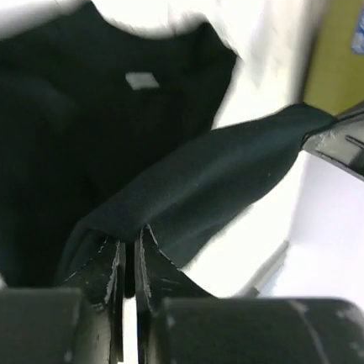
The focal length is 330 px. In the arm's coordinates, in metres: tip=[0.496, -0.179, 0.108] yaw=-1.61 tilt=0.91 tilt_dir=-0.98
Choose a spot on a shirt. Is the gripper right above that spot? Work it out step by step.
Shirt: pixel (29, 147)
Where the gripper would land: (28, 182)
Error right in the image: about 0.003 m
Error up in the image: about 0.022 m
Image right, in the arm's axes = (cos(yaw), sin(yaw)) = (cos(-1.61), sin(-1.61)) = (-0.039, -0.999)
Image up, in the arm's axes = (-sin(yaw), cos(yaw)) = (0.999, -0.039)
Move = error right * image right + error up * image up = 0.003 * (-0.039, -0.999) + 0.022 * (0.999, -0.039) = (0.022, -0.004) m
New position = tip + move = (0.496, -0.179) + (0.022, -0.004) = (0.518, -0.183) m
Length of the move = sqrt(0.022^2 + (-0.004)^2) = 0.022 m
Lined up (within 0.02 m)? 0.022 >= 0.02, so no
